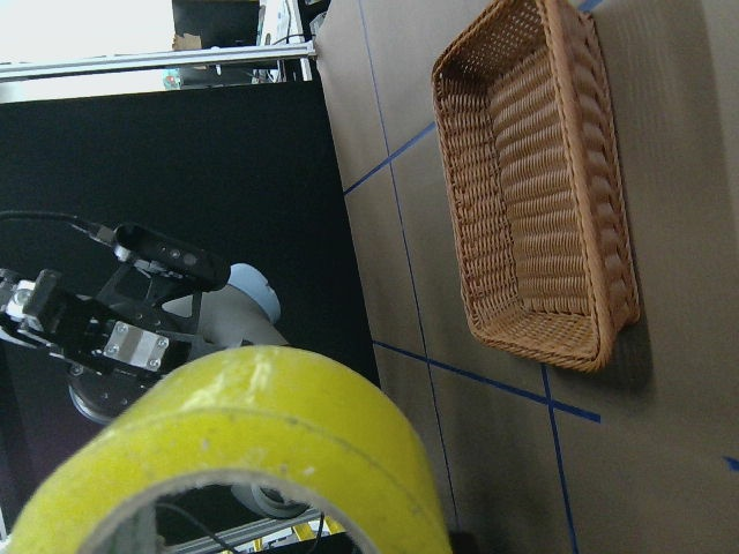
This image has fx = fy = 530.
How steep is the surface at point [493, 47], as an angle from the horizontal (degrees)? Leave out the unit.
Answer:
66
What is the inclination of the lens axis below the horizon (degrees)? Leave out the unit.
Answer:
15
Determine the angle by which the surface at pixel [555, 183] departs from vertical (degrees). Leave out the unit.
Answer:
89
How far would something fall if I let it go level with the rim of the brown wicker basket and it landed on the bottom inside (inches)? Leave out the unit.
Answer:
2.3
